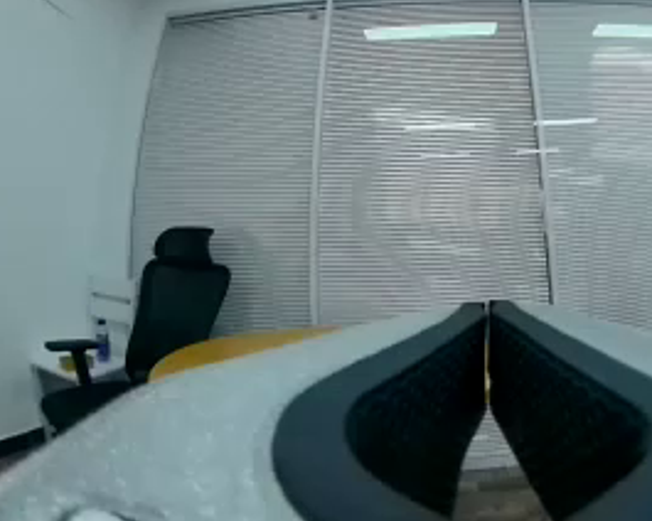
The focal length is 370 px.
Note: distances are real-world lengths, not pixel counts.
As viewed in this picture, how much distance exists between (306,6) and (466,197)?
4.668 ft

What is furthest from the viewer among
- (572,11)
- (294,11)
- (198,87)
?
(198,87)

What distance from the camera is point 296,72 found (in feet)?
6.269

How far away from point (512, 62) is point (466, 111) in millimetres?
373

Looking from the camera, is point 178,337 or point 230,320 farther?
point 230,320

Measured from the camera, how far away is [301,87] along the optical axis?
190.3 cm

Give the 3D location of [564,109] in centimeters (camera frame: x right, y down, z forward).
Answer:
(111.9, -69.0, 143.3)

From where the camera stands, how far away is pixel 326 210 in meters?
1.879

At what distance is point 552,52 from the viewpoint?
142.0 cm

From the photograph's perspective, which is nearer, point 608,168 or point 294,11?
point 608,168

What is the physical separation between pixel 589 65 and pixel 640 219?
34.28 inches

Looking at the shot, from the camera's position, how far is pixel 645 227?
1349 millimetres

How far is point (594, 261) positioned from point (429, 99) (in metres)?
1.145

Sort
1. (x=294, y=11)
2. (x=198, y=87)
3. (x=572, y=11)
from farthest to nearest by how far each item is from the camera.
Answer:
(x=198, y=87)
(x=294, y=11)
(x=572, y=11)

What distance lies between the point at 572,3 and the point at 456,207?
1.331m

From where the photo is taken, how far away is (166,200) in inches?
87.19

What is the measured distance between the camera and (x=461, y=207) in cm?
165.6

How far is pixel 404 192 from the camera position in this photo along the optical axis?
174.1 centimetres

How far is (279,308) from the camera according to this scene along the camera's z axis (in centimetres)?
200.2

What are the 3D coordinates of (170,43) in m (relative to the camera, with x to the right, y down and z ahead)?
(-1.076, -1.241, 2.212)

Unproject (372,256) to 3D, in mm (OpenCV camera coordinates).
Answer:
(212, -14, 1817)

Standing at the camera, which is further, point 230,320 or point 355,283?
point 230,320

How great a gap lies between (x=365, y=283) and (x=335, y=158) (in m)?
0.616
